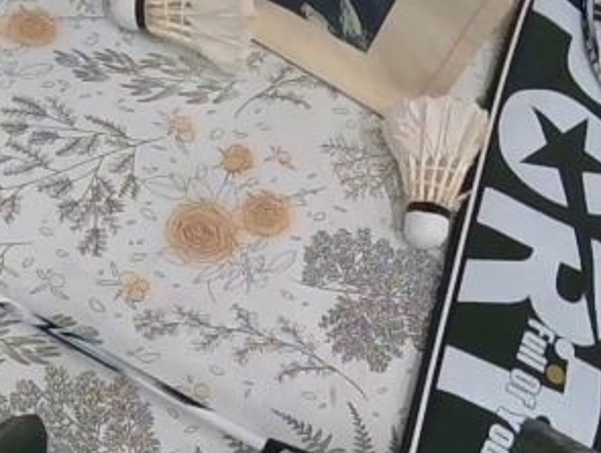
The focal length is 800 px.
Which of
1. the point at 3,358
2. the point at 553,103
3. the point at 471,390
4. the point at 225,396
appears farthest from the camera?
the point at 553,103

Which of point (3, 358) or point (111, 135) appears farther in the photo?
point (111, 135)

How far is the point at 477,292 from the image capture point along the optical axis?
18.52 inches

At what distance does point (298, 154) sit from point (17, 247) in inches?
6.98

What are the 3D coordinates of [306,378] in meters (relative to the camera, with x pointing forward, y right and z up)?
(0.427, 0.003, -0.083)

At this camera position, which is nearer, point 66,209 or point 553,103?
point 66,209

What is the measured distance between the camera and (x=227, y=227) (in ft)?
1.499

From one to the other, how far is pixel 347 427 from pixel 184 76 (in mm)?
234

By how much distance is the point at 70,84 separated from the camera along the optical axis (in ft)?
1.546

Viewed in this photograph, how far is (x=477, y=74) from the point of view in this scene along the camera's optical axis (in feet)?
1.891

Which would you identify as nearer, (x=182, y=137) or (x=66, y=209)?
(x=66, y=209)

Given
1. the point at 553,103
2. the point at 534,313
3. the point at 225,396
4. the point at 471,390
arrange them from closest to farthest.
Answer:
the point at 225,396, the point at 471,390, the point at 534,313, the point at 553,103

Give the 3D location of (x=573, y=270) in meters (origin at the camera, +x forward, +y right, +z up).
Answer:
(0.501, 0.171, -0.028)

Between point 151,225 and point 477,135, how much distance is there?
0.200 metres

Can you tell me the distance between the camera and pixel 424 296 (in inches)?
18.69

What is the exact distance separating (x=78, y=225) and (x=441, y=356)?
21.2 centimetres

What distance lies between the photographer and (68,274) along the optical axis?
41.5 centimetres

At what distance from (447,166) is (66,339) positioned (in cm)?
24.0

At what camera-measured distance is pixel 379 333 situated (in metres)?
0.454

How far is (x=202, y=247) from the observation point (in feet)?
1.464

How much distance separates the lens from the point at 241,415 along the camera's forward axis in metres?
0.406

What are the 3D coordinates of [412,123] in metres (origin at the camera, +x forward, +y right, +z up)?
(0.482, 0.066, 0.059)

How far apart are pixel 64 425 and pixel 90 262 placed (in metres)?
0.090
